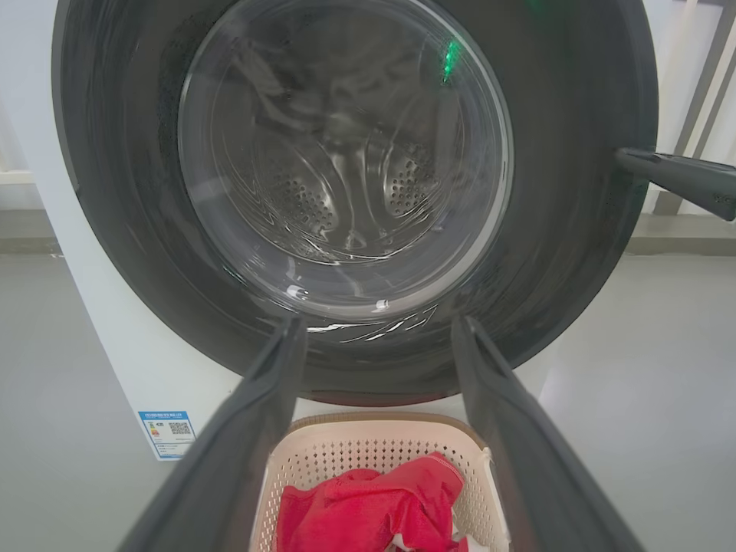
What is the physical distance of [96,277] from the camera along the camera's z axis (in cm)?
39.7

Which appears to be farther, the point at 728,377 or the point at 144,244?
the point at 728,377

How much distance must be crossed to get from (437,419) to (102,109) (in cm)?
48.9

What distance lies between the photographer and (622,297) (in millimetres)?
1015

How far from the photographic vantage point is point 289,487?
48.5cm

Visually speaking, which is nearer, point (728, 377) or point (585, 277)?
point (585, 277)

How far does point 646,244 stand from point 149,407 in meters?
1.54

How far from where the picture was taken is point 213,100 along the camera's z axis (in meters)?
0.34

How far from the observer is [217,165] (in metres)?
0.37

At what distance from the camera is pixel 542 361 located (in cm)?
48.7

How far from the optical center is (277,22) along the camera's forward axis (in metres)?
0.30

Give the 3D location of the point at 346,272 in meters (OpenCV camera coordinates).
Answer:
(-0.025, -0.003, 0.442)

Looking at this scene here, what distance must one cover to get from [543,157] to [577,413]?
0.55m

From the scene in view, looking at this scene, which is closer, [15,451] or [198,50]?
[198,50]

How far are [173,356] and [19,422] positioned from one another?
0.45m

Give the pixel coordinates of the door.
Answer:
[576,268]

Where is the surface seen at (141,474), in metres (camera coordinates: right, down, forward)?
(-0.342, 0.300, 0.571)

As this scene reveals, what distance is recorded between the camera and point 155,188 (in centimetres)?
34.5

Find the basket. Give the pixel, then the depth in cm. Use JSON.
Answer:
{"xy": [363, 448], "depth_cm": 51.8}
